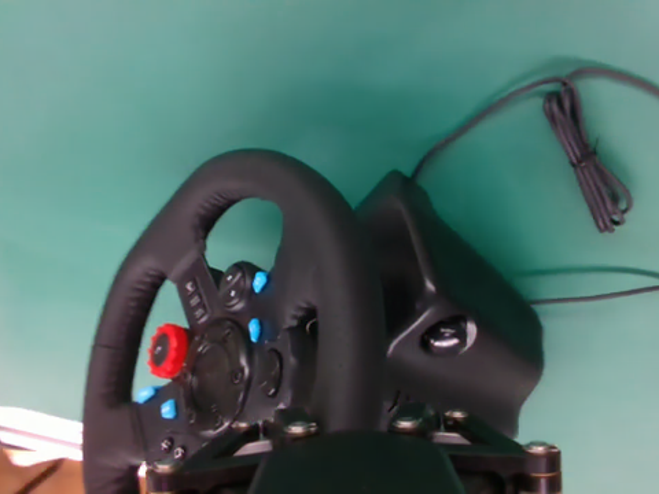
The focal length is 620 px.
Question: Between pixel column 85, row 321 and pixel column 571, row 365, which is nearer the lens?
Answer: Pixel column 571, row 365 is closer to the camera.

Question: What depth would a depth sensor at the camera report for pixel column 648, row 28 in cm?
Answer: About 38.5 centimeters from the camera.

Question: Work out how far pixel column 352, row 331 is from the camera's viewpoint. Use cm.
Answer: The camera is 29.1 centimeters from pixel column 352, row 331.

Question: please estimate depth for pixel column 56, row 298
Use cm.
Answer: Around 59.5 centimeters.

